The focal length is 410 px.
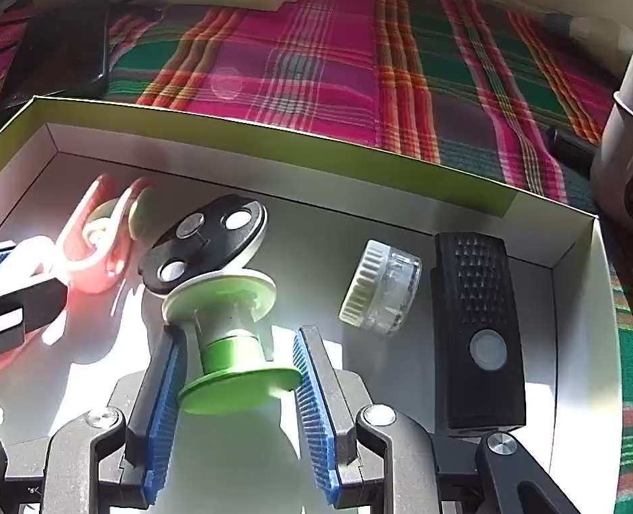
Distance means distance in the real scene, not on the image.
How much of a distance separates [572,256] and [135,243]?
0.17 metres

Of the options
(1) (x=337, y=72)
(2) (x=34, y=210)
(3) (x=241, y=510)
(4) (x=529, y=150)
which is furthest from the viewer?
(1) (x=337, y=72)

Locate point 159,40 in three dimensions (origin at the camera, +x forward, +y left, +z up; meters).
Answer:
(0.236, 0.100, 0.146)

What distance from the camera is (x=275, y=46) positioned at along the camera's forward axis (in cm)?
23.8

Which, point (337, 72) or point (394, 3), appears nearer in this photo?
point (337, 72)

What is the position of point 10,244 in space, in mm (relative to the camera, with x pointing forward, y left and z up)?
(116, 106, 3)

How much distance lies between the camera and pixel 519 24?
32.8cm

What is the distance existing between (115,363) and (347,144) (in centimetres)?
10.6

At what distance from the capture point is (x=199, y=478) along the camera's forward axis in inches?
4.13

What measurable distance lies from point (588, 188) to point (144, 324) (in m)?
0.23

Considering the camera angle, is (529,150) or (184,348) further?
(529,150)

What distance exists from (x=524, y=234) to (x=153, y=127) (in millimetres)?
150

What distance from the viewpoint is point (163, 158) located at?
15.9 cm

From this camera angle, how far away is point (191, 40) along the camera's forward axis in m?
0.23

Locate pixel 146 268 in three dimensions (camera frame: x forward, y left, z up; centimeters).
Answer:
(12.9, 5.6, -0.4)

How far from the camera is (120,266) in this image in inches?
5.29

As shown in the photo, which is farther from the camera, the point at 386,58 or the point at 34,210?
the point at 386,58

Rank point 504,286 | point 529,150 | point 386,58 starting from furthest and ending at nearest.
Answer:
point 386,58, point 529,150, point 504,286

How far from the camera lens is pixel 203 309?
0.356 feet

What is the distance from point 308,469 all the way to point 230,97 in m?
0.18

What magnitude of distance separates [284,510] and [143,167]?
0.477ft

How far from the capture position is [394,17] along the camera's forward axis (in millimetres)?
288

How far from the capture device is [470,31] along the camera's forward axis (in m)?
0.29
